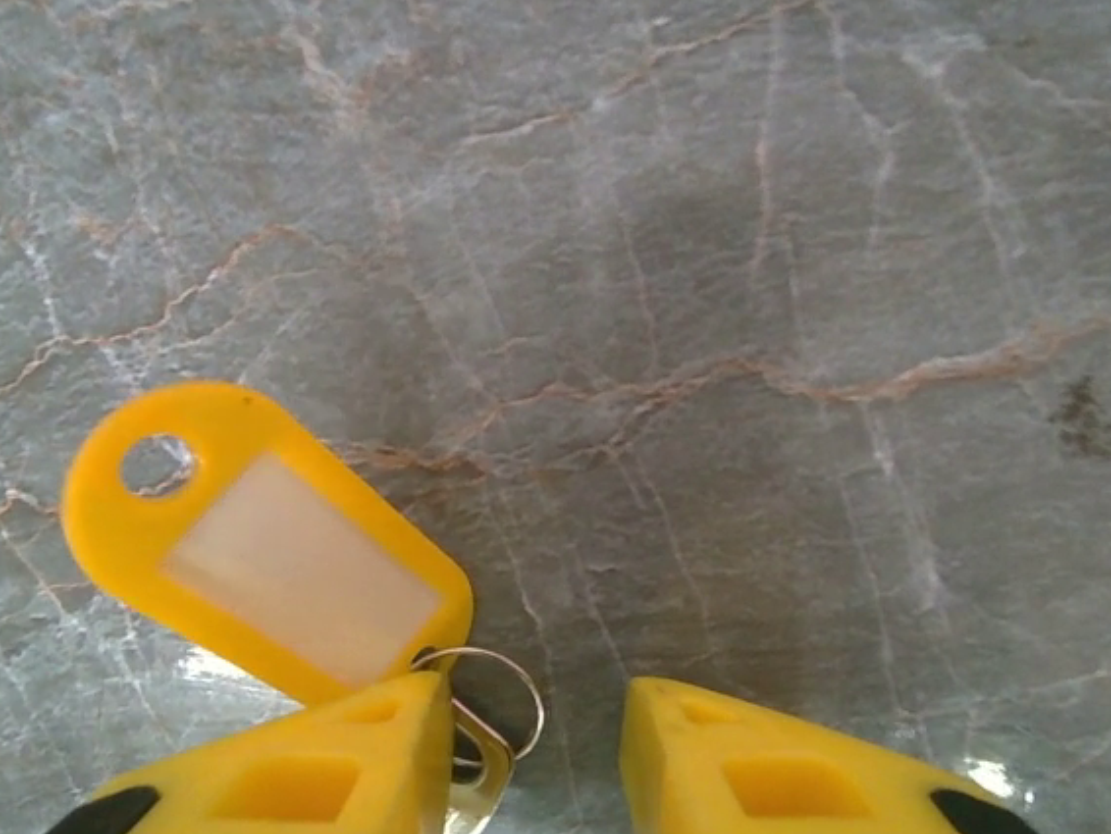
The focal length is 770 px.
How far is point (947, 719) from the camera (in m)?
0.087
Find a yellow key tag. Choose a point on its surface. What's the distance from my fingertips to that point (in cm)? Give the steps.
Where the fingertips would meet: pixel (542, 706), depth ≈ 9.3 cm
Yellow key tag: pixel (350, 581), depth ≈ 8.6 cm
Forward = object depth - fingertip depth = 8.6 - 9.3 = -0.7 cm
Right of the fingertips ≈ -2.2 cm
Down from the fingertips ≈ -1.7 cm
Straight-line distance = sqrt(forward^2 + right^2 + down^2) = sqrt((-0.7)^2 + (-2.2)^2 + (-1.7)^2) = 2.9 cm
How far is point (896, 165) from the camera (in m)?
0.079
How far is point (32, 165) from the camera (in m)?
0.093
